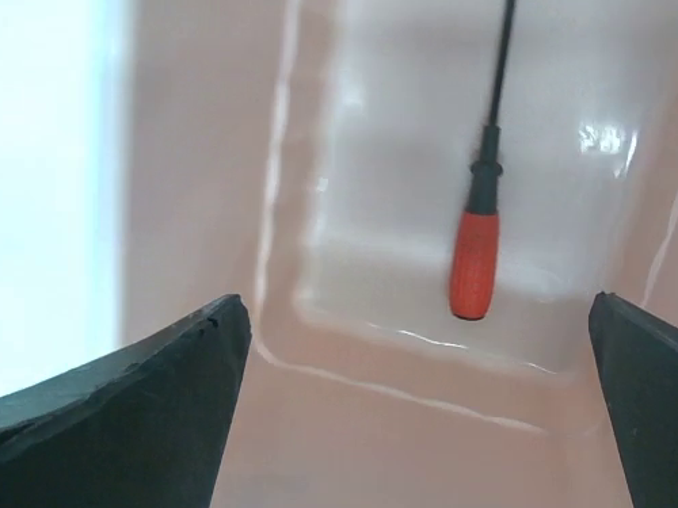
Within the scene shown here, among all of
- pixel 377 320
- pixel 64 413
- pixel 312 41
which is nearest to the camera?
pixel 64 413

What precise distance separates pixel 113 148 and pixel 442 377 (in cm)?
19.5

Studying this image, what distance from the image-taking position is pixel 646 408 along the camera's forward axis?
0.107 meters

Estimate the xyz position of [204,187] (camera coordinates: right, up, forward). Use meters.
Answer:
(-0.052, 0.027, 0.242)

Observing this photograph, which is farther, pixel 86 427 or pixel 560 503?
pixel 560 503

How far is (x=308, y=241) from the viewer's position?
1.062 feet

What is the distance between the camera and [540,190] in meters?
0.283

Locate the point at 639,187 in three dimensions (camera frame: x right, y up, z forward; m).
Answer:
(0.146, 0.032, 0.265)

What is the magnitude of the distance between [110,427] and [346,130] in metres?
0.231

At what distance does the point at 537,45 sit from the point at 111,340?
21.9 centimetres

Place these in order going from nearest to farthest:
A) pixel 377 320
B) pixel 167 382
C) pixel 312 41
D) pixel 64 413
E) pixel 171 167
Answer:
pixel 64 413 → pixel 167 382 → pixel 171 167 → pixel 312 41 → pixel 377 320

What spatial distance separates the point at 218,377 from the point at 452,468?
6.07 inches

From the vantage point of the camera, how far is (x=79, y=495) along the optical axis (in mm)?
84

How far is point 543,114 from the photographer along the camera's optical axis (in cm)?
27.2

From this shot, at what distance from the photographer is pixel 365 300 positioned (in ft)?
1.072

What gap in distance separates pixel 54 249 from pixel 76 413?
1.081 feet

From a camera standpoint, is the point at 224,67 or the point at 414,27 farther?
the point at 414,27

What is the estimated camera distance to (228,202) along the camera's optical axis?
0.856 ft

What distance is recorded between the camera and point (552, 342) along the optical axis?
0.304 m

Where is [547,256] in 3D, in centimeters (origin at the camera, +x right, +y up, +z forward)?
(10.8, -0.2, 29.2)

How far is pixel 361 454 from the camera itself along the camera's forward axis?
0.254m

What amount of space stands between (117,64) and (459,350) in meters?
0.217
